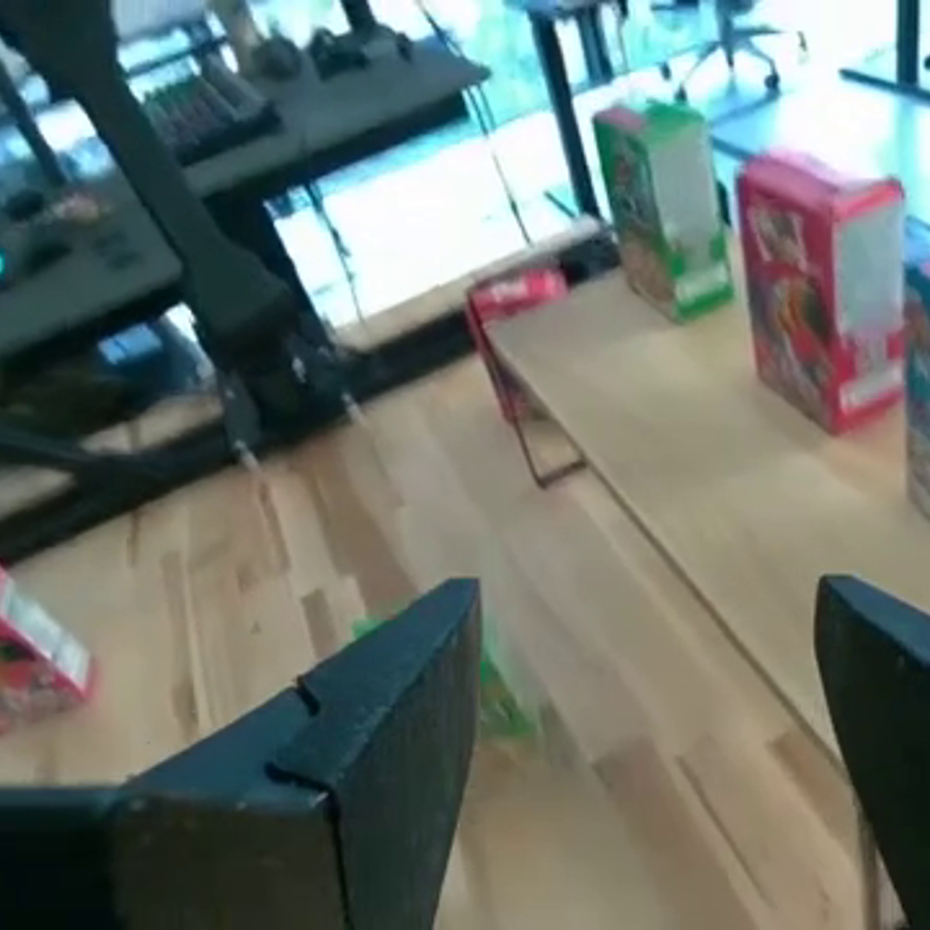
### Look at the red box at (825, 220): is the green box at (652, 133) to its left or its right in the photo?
Left

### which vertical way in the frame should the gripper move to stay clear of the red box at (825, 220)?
Down

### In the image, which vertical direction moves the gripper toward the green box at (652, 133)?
Up

